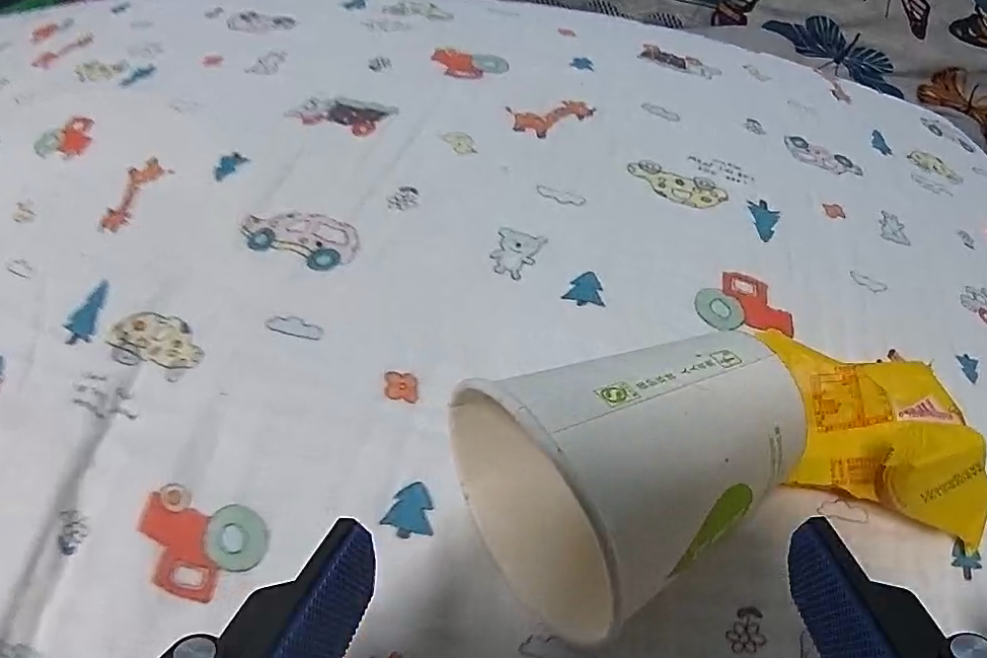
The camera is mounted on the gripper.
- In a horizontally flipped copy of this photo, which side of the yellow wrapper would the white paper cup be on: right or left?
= right
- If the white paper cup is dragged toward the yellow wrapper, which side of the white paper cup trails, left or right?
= left
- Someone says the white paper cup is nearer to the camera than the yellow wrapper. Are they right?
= yes
